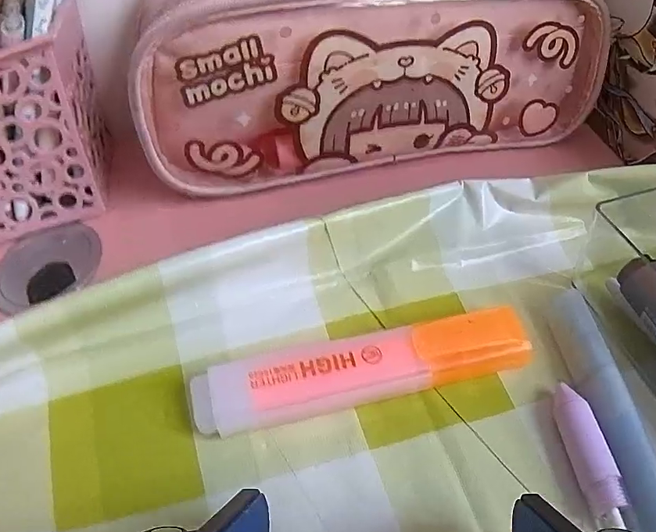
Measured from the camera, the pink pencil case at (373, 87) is 0.240 metres away.
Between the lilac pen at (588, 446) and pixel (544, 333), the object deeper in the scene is pixel (544, 333).
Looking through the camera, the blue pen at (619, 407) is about 0.177 metres away.
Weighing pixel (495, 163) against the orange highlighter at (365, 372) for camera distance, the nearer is the orange highlighter at (365, 372).
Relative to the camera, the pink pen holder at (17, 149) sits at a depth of 0.238 metres.
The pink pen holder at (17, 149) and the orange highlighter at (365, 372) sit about 0.186 metres from each other.
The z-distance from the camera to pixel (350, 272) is 0.233 metres.
